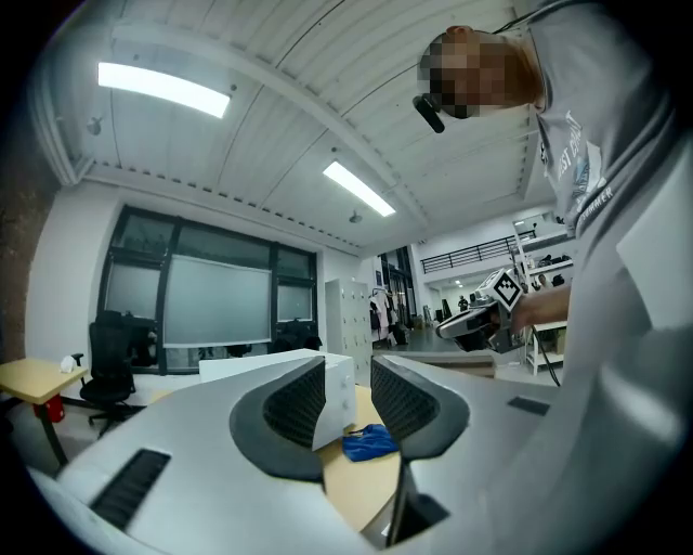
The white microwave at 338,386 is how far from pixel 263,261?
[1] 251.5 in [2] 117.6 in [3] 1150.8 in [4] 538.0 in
2
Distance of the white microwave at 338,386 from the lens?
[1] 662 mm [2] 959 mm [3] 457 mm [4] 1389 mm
3
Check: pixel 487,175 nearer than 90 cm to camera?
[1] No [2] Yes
1
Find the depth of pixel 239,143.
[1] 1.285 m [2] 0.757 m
1
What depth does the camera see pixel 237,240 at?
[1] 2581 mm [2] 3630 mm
1
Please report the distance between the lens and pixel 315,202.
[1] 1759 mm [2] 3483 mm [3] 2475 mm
3
